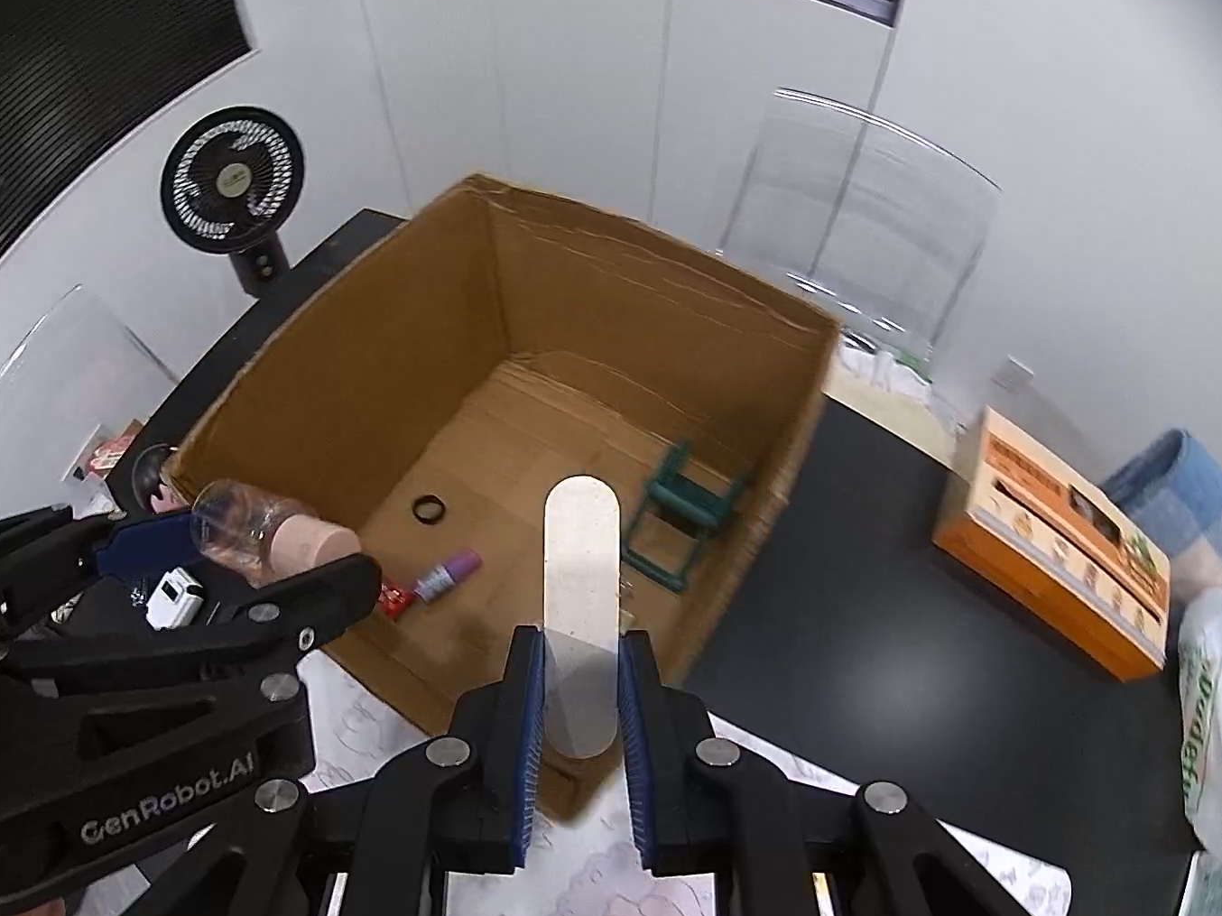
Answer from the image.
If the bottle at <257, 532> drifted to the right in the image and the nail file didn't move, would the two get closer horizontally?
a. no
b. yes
b
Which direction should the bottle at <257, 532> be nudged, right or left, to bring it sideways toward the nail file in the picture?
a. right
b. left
a
